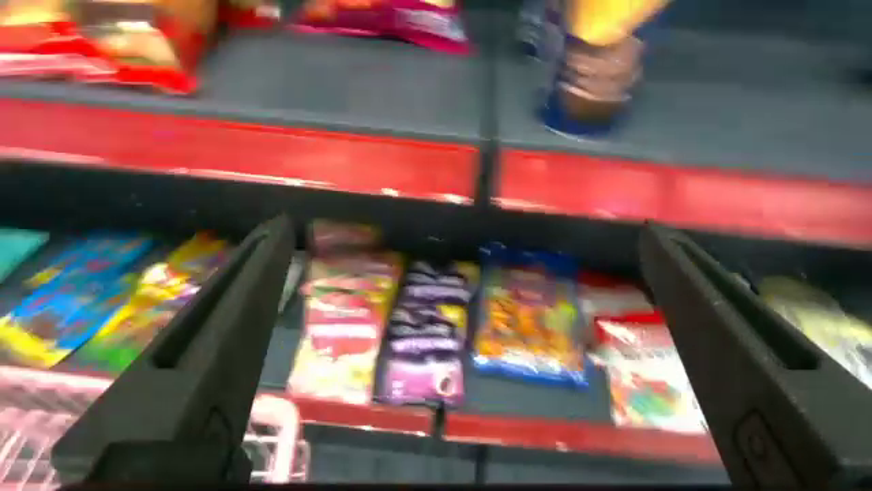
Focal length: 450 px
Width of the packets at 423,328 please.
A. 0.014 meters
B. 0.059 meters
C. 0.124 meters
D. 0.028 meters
C
